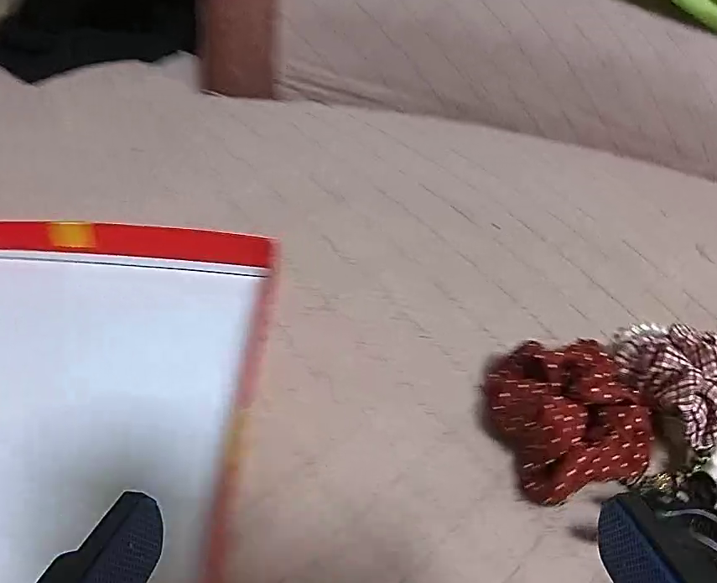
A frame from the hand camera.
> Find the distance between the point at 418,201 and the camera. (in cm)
38.7
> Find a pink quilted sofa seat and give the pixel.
428,257
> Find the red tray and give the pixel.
34,458
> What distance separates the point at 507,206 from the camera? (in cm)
39.6
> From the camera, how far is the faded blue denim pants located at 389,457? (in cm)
no faded blue denim pants in view
